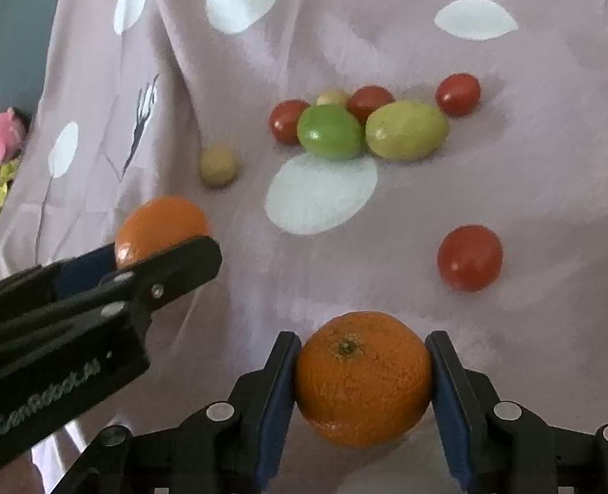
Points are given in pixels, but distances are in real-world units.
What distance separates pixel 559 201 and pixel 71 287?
0.226m

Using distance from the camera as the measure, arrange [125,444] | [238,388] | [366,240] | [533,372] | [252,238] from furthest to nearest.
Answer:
[252,238] → [366,240] → [533,372] → [238,388] → [125,444]

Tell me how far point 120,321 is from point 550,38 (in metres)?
0.280

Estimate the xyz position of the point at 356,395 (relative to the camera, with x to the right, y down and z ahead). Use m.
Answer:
(0.012, 0.037, 0.088)

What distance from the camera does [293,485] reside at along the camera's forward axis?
0.105m

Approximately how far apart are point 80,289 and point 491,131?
0.231 m

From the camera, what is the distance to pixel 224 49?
26.4cm

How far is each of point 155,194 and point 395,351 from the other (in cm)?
17.7

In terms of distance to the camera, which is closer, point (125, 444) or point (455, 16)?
point (125, 444)

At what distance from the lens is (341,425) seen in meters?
0.088

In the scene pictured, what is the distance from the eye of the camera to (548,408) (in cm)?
10.2

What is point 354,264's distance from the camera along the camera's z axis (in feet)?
0.577

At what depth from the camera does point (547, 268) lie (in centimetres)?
13.3

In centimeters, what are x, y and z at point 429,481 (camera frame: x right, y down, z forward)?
(3.4, 7.0, 9.0)

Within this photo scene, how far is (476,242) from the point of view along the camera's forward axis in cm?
13.4

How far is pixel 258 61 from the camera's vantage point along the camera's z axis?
26.0 cm

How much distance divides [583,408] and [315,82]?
10.03 inches

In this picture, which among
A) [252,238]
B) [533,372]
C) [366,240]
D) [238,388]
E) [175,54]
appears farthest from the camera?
[175,54]

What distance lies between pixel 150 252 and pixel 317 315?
0.255ft

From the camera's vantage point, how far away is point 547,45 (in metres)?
0.181

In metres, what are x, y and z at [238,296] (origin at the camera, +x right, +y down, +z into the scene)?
(-0.034, 0.025, 0.189)

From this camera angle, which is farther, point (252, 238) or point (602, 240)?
point (252, 238)

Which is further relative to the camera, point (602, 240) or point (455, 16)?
point (455, 16)
